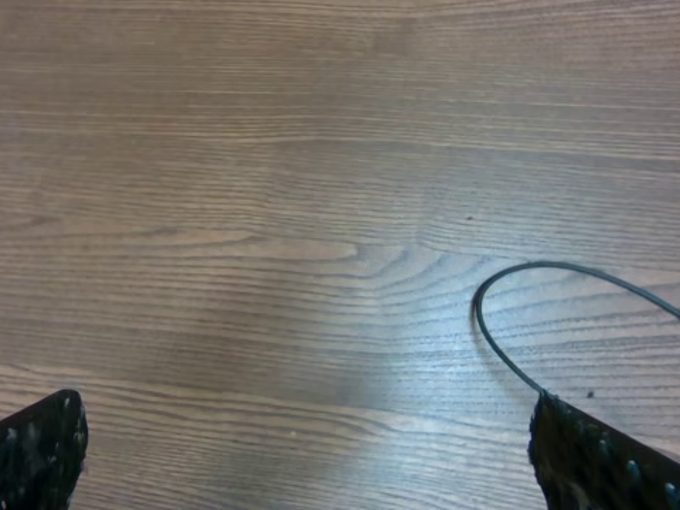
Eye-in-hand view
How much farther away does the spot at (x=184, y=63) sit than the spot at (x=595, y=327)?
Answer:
2.2 inches
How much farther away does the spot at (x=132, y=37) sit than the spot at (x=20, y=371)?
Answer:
2.5 inches
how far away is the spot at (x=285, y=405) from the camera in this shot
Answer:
13.3 inches
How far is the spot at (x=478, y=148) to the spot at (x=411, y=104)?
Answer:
2.6 inches
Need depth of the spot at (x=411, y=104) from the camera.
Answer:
15.4 inches
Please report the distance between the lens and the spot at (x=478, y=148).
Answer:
15.0 inches
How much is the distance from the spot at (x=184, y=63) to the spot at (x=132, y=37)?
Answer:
2.3 inches
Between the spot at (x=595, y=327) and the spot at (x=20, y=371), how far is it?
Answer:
17.4 inches
